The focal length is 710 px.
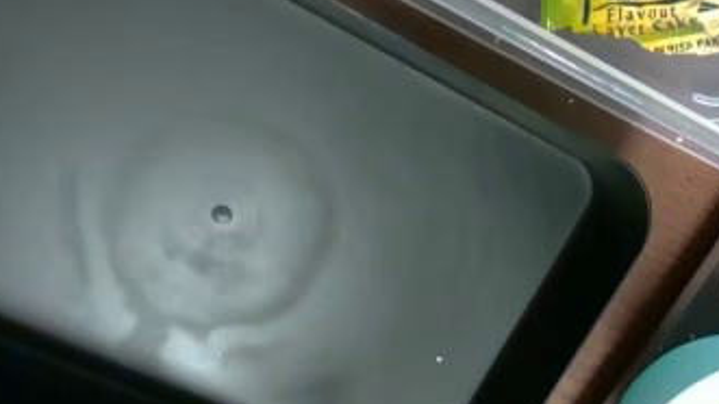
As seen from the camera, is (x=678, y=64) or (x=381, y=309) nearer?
(x=678, y=64)

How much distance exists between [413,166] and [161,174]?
0.094 m

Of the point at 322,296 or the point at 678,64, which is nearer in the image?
the point at 678,64

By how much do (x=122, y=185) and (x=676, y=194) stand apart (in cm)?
21.5

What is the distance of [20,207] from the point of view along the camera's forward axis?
0.935 feet

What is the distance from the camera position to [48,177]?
0.923 feet

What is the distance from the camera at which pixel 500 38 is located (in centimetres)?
25.2

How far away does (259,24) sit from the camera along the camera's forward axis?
26.3 centimetres

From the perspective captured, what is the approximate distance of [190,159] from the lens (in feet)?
0.908

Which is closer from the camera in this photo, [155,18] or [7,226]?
[155,18]

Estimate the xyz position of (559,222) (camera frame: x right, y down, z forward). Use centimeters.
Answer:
(8.0, 0.8, 27.5)

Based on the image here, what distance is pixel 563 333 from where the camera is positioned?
0.263m

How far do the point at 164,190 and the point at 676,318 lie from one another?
21.2 centimetres

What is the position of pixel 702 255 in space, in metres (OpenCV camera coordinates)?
(0.143, 0.022, 0.276)

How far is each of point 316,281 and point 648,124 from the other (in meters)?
0.145

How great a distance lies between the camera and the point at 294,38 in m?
0.263

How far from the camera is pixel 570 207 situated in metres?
0.273

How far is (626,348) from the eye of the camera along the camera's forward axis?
0.948 ft

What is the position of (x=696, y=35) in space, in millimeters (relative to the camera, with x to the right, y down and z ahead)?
(119, -59, 234)

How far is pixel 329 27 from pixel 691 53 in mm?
132

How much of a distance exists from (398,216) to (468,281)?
0.039 metres
